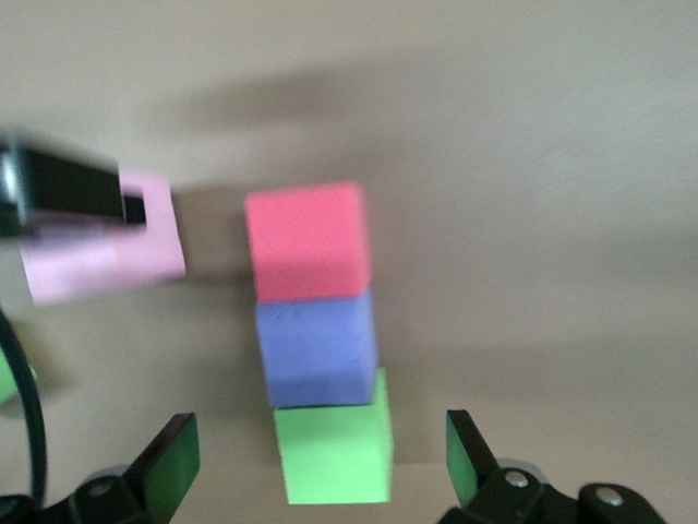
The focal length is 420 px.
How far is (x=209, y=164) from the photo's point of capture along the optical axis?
0.292 metres

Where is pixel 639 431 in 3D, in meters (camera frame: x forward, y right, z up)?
(0.277, 0.191, -0.111)

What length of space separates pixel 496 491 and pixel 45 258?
241 mm

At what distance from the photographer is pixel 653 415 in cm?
27.4

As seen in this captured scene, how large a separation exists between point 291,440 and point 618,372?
8.45 inches

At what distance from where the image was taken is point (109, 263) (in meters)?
0.224

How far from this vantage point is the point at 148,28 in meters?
0.285

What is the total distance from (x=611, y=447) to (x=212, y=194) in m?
0.322

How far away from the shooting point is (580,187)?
26.2cm

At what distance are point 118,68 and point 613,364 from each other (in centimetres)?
39.1

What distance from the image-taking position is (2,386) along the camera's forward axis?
31.6cm

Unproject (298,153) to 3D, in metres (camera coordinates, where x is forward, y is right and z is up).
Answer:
(0.283, -0.036, 0.074)

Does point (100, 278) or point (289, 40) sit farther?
point (289, 40)

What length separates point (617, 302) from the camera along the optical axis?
0.880ft

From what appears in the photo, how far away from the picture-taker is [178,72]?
287mm

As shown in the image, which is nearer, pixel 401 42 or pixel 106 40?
pixel 401 42

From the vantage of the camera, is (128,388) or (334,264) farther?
(128,388)

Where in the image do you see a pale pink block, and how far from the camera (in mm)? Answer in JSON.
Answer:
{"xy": [105, 245], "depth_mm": 222}
